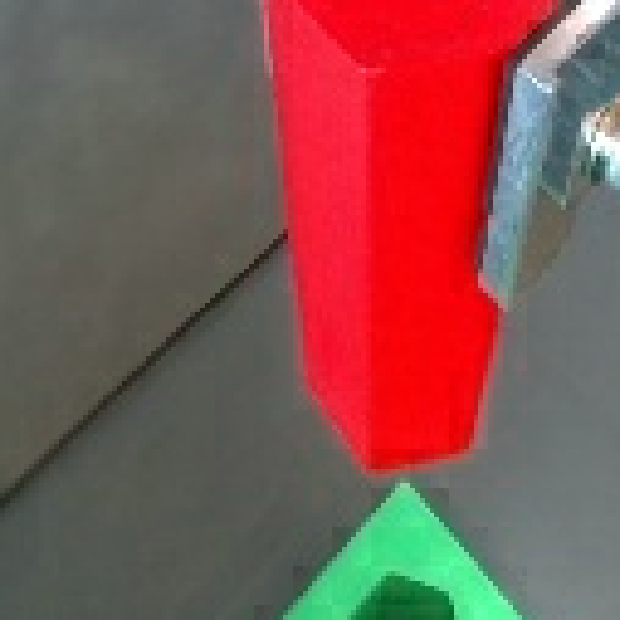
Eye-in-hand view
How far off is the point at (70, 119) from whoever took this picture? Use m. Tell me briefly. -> 0.419 metres from the camera.
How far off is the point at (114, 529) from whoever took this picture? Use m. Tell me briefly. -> 0.410 metres from the camera.
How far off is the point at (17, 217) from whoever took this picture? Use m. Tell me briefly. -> 0.408 metres from the camera.
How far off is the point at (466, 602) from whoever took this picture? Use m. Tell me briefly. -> 0.328 metres from the camera.
